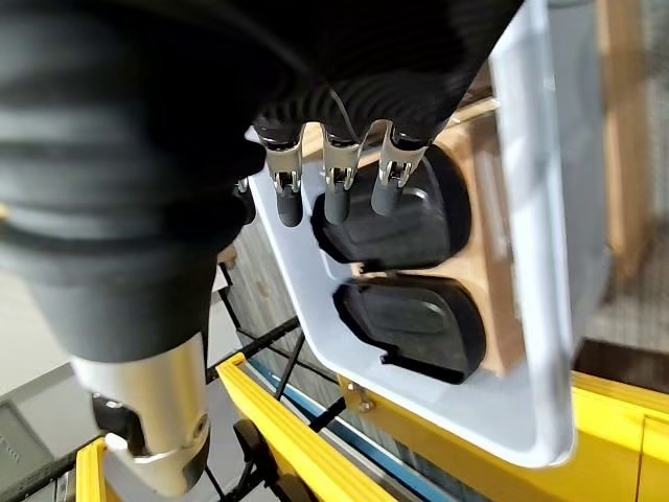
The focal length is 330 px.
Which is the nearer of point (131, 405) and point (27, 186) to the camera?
point (27, 186)

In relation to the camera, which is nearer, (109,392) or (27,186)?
(27,186)

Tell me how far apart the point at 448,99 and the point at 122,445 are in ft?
0.366

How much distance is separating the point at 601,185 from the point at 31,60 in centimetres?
57.3

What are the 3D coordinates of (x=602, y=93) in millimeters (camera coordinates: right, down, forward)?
(343, -210, 395)

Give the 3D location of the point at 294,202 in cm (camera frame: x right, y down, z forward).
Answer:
(-1.3, -3.4, 17.4)

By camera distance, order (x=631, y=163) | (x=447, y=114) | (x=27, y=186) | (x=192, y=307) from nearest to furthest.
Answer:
(x=27, y=186), (x=192, y=307), (x=447, y=114), (x=631, y=163)

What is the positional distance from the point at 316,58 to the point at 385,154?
7.8 cm

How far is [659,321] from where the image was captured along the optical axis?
60.0cm

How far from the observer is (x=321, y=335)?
0.596 m

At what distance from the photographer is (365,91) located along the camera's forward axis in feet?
0.244

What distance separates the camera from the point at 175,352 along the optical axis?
0.069 m

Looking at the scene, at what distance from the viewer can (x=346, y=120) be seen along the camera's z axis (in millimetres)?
85

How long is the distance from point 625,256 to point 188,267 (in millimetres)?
653

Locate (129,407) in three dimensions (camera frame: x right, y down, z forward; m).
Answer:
(-0.040, 0.030, 0.070)

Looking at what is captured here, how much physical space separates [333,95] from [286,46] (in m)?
0.021

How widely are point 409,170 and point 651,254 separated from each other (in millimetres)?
692

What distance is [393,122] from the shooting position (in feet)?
0.338

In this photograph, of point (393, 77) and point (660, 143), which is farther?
point (660, 143)

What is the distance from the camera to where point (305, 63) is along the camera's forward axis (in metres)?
0.060

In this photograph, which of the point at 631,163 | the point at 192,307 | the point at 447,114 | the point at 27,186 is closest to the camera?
the point at 27,186

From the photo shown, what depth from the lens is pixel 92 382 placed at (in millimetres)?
67

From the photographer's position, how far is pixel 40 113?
0.042 meters
